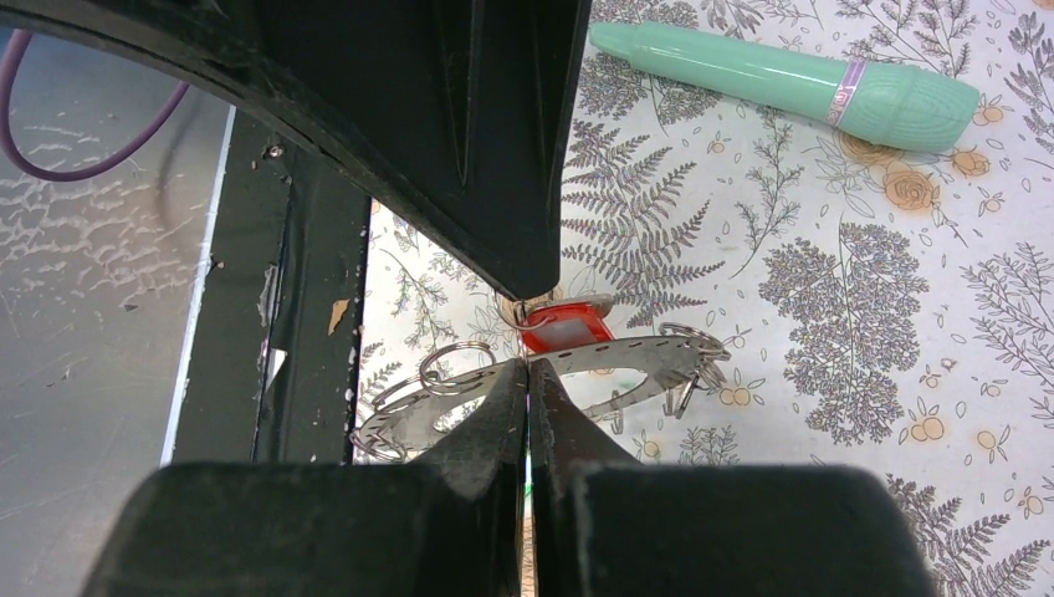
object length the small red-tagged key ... 0.024m
